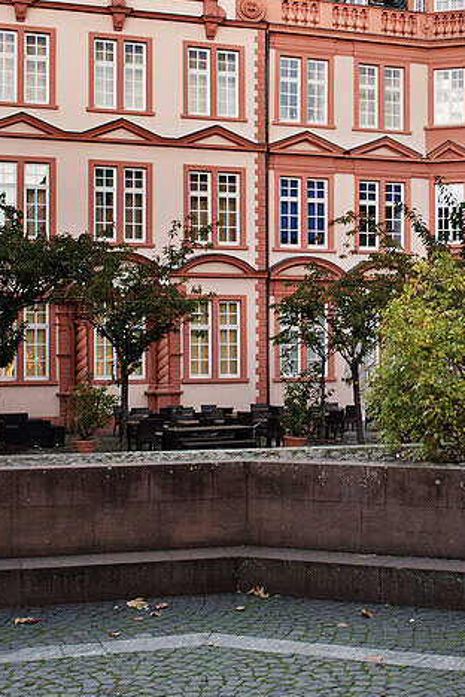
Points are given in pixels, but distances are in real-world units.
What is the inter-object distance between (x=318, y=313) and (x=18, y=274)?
6.35 metres

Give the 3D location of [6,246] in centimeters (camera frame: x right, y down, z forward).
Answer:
(-459, -212, 2486)

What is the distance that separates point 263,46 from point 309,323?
12209 millimetres

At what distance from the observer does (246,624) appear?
10560 mm

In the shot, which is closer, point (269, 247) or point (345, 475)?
point (345, 475)

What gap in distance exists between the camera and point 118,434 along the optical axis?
2703 cm

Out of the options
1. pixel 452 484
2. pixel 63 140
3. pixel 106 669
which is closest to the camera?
pixel 106 669

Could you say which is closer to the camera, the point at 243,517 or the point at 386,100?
the point at 243,517

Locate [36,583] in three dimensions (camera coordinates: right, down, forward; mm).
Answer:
(-1762, 2103, 11437)

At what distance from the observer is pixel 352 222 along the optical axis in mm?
36585

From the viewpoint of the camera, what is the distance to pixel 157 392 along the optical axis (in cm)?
3374

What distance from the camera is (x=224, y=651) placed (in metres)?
9.76

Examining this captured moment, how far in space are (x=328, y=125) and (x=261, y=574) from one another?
26.6 m

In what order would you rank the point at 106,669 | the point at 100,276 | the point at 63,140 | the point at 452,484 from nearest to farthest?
1. the point at 106,669
2. the point at 452,484
3. the point at 100,276
4. the point at 63,140

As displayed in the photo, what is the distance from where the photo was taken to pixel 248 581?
11.7 meters

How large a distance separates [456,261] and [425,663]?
6428 millimetres

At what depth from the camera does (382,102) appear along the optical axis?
37.2 meters

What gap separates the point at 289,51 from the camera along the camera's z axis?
36015mm

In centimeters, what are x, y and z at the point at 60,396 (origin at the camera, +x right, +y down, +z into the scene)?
(-453, 122, 3269)

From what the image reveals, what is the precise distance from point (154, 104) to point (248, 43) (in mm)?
3602

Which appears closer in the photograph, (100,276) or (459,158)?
(100,276)

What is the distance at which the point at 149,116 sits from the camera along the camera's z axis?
3414 cm

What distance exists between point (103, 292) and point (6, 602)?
13764mm
